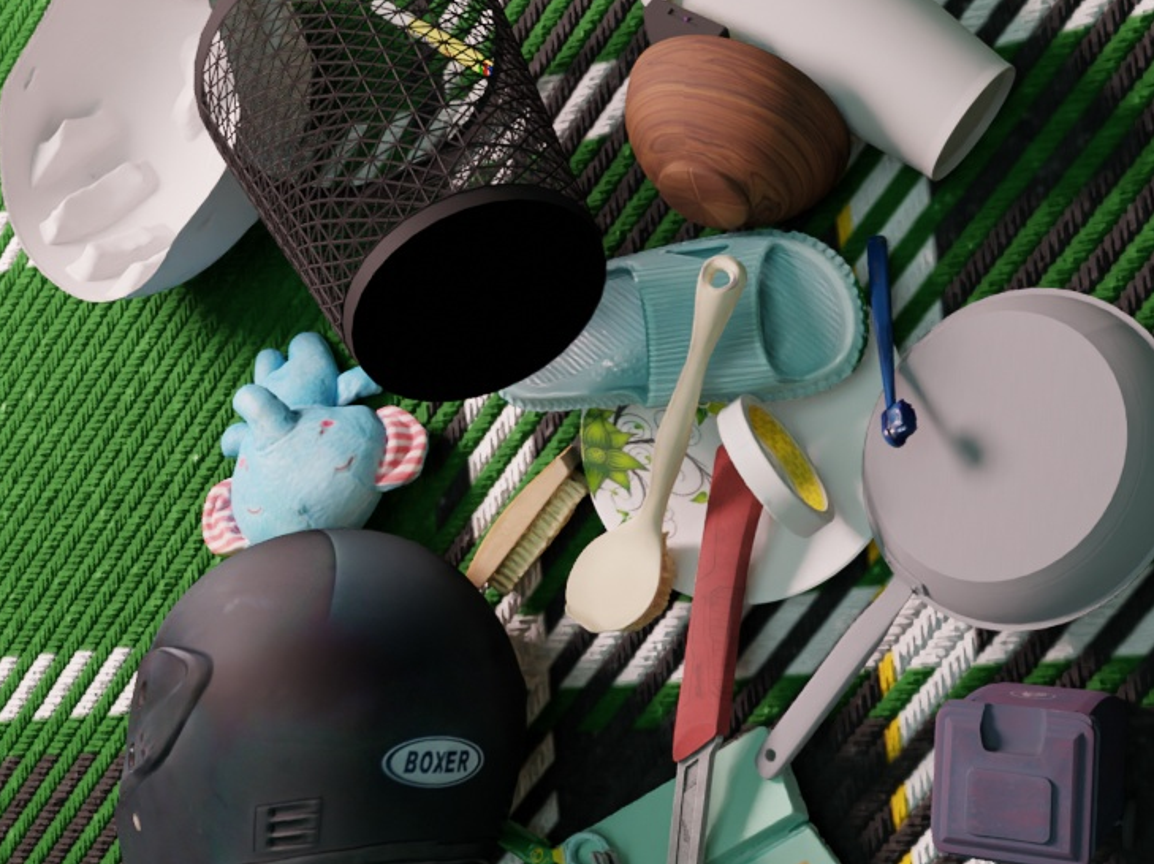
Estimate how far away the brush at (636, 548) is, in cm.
88.6
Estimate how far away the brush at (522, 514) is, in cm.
100.7
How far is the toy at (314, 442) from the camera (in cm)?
106.3
